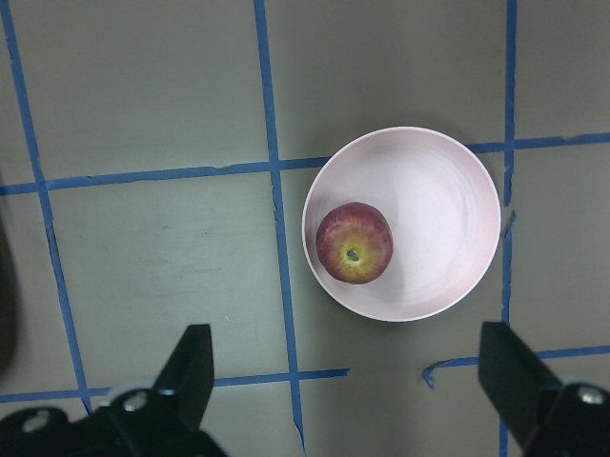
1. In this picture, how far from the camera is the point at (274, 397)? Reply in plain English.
I'd estimate 50.9 centimetres.
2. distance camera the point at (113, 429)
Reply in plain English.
9.4 centimetres or so.
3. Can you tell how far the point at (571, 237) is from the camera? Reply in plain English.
Roughly 47.4 centimetres from the viewpoint.
